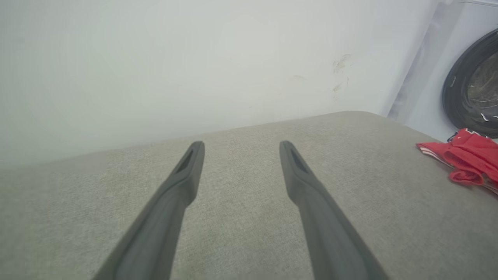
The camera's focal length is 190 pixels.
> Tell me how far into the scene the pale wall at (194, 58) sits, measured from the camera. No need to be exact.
0.46 m
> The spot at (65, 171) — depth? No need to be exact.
0.26 m
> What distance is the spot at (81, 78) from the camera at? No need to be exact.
0.37 m
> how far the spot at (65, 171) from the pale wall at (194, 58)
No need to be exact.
0.33 m
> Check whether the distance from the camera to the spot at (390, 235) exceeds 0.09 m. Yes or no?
yes
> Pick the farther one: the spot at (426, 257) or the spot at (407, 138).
the spot at (407, 138)
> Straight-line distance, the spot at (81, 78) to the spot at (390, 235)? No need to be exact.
0.56 m
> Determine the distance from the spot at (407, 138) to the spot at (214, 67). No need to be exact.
0.49 m
